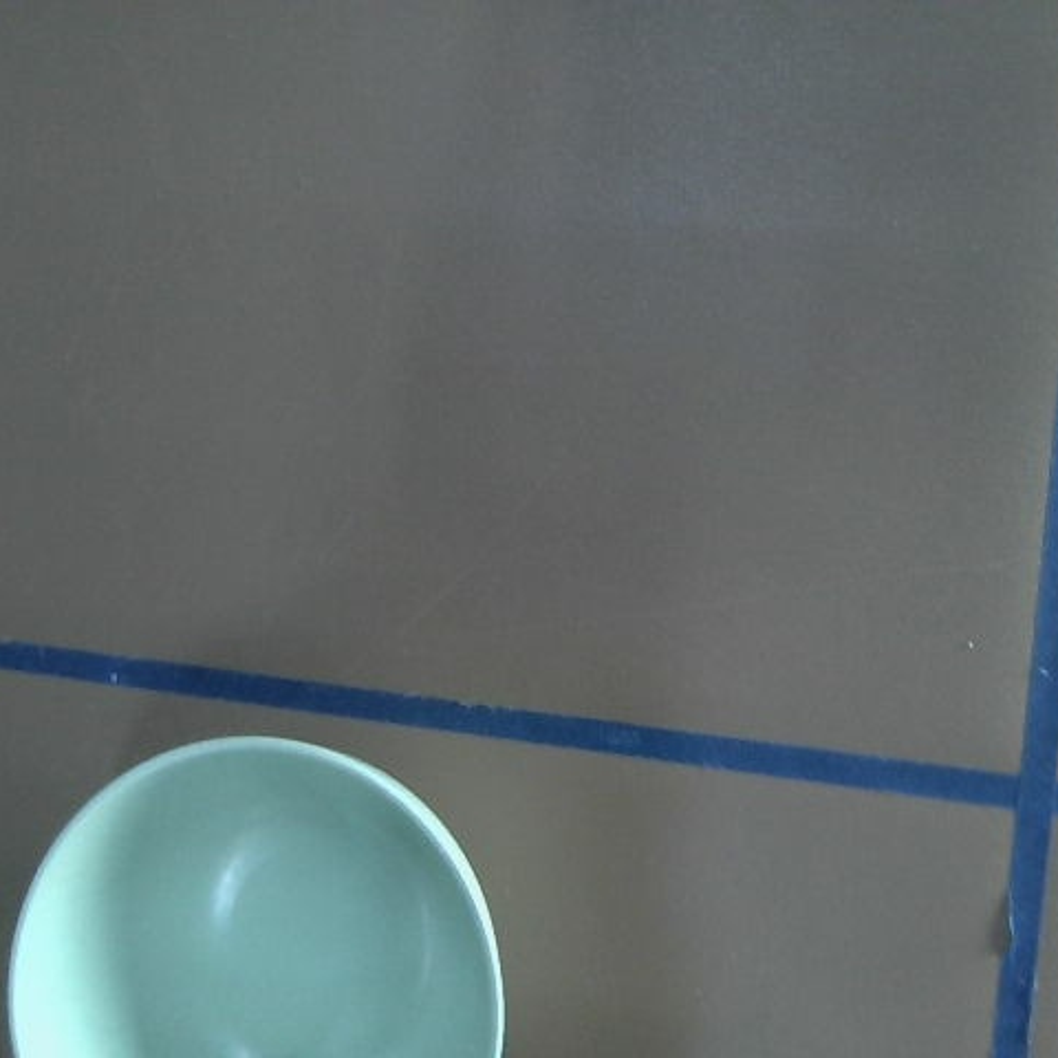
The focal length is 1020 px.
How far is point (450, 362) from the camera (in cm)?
32.7
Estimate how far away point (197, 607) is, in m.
0.335
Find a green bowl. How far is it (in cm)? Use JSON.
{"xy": [254, 898], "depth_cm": 31.9}
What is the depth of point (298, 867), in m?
0.319
